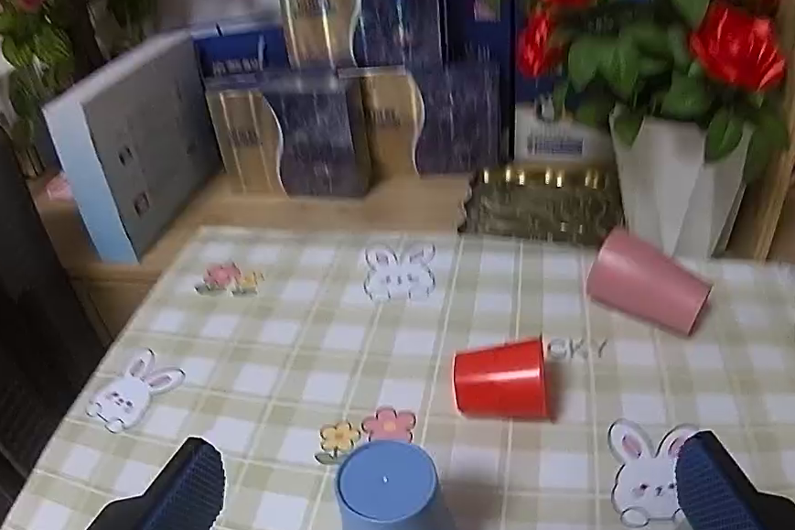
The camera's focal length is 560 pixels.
If this photo were rotated 180 degrees, which would then sit nearer the top edge, the pink cup @ (648, 280) or the red cup @ (501, 379)?
Answer:
The red cup
If pixels are streamed from the bottom row upward, does the pink cup @ (648, 280) arrive before the blue cup @ (398, 523)?
Answer:
No
With one ping from a sonar on the camera, would it pick up the echo off the blue cup @ (398, 523) before the one off the pink cup @ (648, 280)?
Answer:
Yes
If the red cup @ (501, 379) were nudged slightly to the left in the image, would the gap between it and the pink cup @ (648, 280) in the photo shrink?
Answer:
No
If a vertical crop line were drawn between the red cup @ (501, 379) and the pink cup @ (648, 280), which side, left or right, should you keep to retain the pink cup @ (648, 280)?
Answer:
Right
